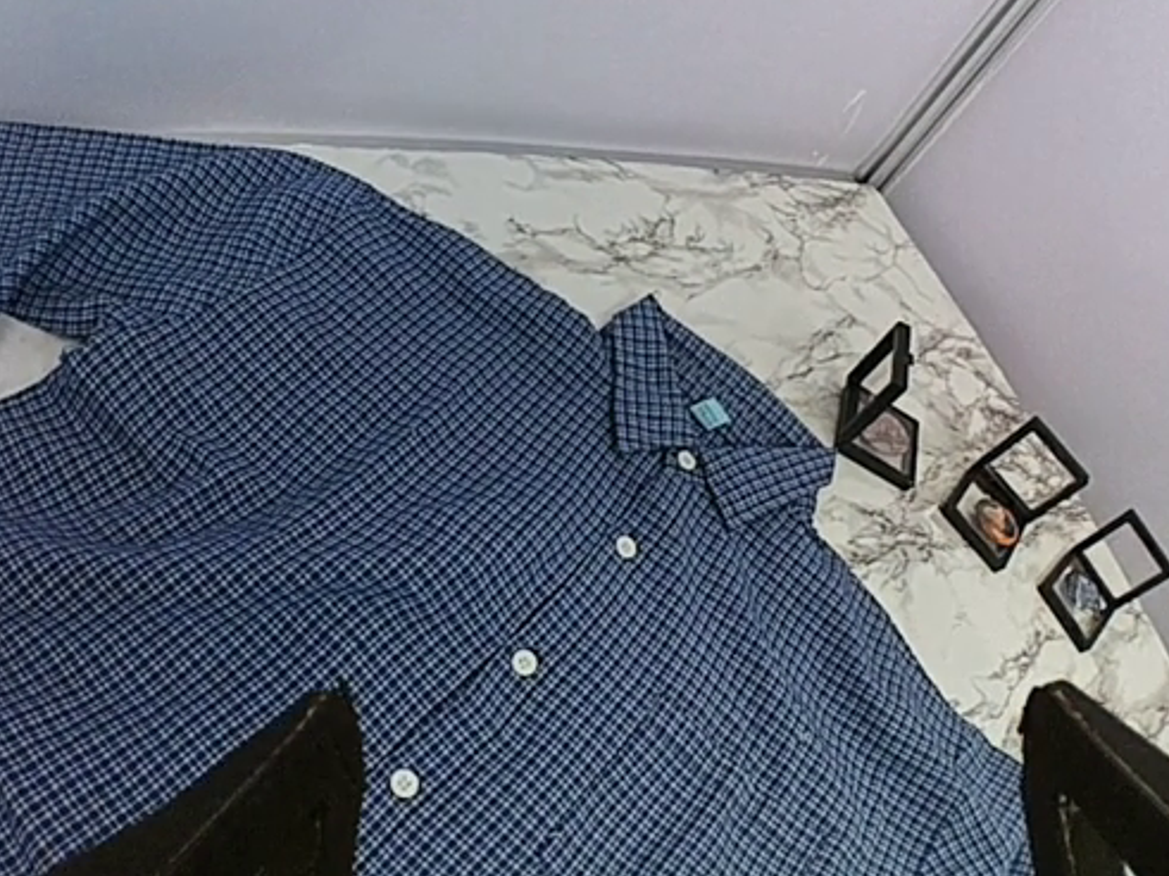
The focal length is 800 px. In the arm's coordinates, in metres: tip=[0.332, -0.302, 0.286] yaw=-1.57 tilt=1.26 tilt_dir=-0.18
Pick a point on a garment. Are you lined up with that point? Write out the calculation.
Garment: pixel (324, 451)
Spot straight below the gripper: (369, 863)
Offset right in the image ~ -0.059 m
Offset up in the image ~ 0.192 m
Image right, in the arm's axes = (cos(yaw), sin(yaw)) = (cos(-1.57), sin(-1.57)) = (0.001, -1.000)
Image up, in the arm's axes = (-sin(yaw), cos(yaw)) = (1.000, 0.001)
Move = offset right * image right + offset up * image up = -0.059 * (0.001, -1.000) + 0.192 * (1.000, 0.001) = (0.192, 0.059) m
New position = tip + move = (0.332, -0.302) + (0.192, 0.059) = (0.524, -0.243) m
Distance to move = sqrt(0.192**2 + 0.059**2) = 0.201 m
Lined up (within 0.02 m)? 0.201 >= 0.02, so no
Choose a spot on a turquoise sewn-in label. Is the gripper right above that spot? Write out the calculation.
Turquoise sewn-in label: pixel (710, 415)
Spot straight below the gripper: (369, 863)
Offset right in the image ~ 0.158 m
Offset up in the image ~ 0.291 m
Image right, in the arm's axes = (cos(yaw), sin(yaw)) = (cos(-1.57), sin(-1.57)) = (0.001, -1.000)
Image up, in the arm's axes = (-sin(yaw), cos(yaw)) = (1.000, 0.001)
Move = offset right * image right + offset up * image up = 0.158 * (0.001, -1.000) + 0.291 * (1.000, 0.001) = (0.291, -0.158) m
New position = tip + move = (0.332, -0.302) + (0.291, -0.158) = (0.623, -0.460) m
Distance to move = sqrt(0.291**2 + (-0.158)**2) = 0.331 m
Lined up (within 0.02 m)? 0.331 >= 0.02, so no
